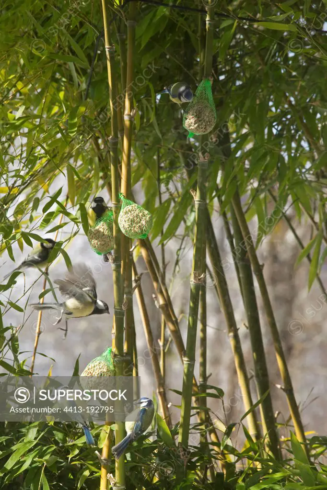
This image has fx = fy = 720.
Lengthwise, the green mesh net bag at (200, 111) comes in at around 0.3 ft.
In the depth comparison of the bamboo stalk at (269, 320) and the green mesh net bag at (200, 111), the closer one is the green mesh net bag.
